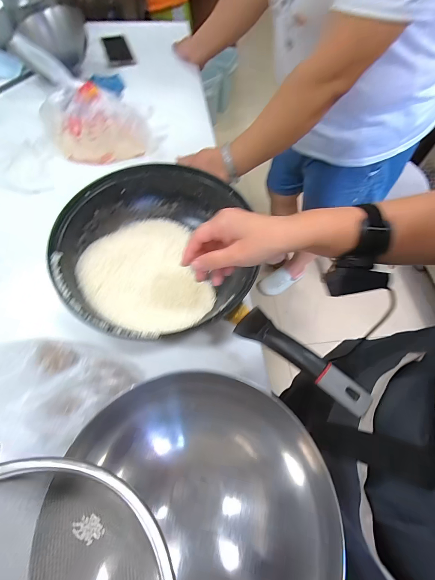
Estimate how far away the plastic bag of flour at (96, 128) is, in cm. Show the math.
Opposite edges: (44, 123), (146, 123)
Actual size ≈ 22.1 cm
Apparent size = 146 − 44 = 102 px
Focal length ≈ 280 px
Distance from the camera = focal length × actual size ÷ apparent size = 280 × 22.1 ÷ 102 = 60.7 cm
